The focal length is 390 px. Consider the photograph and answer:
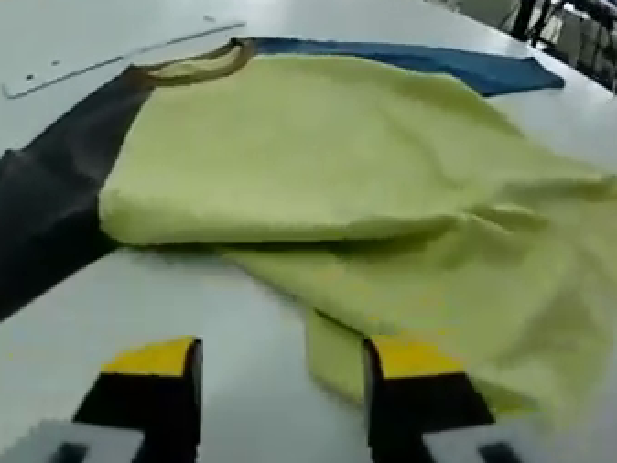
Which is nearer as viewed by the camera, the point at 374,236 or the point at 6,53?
the point at 374,236

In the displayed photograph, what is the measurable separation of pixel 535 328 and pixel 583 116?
0.365m

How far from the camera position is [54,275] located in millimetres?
162

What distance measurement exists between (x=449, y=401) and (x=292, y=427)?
0.242 ft

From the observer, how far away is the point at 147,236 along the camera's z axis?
181mm

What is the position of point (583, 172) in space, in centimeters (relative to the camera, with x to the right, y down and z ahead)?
(24.5, -4.2, 27.6)

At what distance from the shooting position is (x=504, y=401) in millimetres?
146

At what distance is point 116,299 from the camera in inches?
6.36

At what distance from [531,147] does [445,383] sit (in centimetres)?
28.3

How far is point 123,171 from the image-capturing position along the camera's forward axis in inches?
8.42

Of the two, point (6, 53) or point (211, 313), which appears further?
point (6, 53)

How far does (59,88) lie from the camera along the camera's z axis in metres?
0.282

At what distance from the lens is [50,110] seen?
0.258 metres

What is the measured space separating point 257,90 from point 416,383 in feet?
0.865

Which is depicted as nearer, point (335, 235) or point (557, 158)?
point (335, 235)

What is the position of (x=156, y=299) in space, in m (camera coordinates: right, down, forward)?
(-0.068, 0.032, 0.165)

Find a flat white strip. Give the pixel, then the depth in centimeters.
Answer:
(116, 57), 32.8 centimeters

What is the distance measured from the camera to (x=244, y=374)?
0.486 ft
